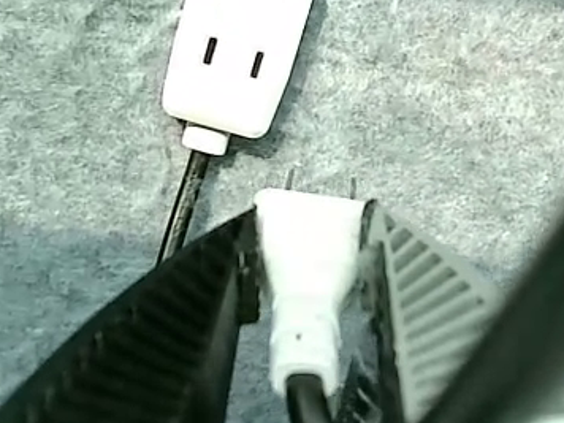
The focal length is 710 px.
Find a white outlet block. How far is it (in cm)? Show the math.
Position in the image: (241, 27)
Edges: (179, 13), (298, 49)
Apparent size = sqrt((298 - 179)^2 + (49 - 13)^2) = 124 px
Actual size ≈ 3.4 cm
Distance = focal length * actual size / apparent size = 710 * 3.4 / 124 = 19.5 cm
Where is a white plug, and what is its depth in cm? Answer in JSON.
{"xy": [312, 281], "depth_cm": 12.8}
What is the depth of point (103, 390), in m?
0.085
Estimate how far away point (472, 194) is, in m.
0.221
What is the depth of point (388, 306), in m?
0.110
